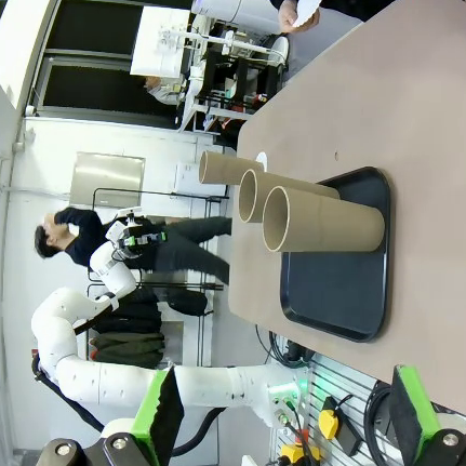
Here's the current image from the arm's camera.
Operator: How wide is the cup seen at <303, 221> where the fingers would close on it? (in millimetres) Leave out the unit.
Robot: 72
Operator: I need the length of the cup seen at <303, 221>. (in millimetres) Leave out the unit.
Robot: 171
Operator: please estimate depth for the cup seen at <303, 221>
(in millimetres) Leave out the unit.
Robot: 478
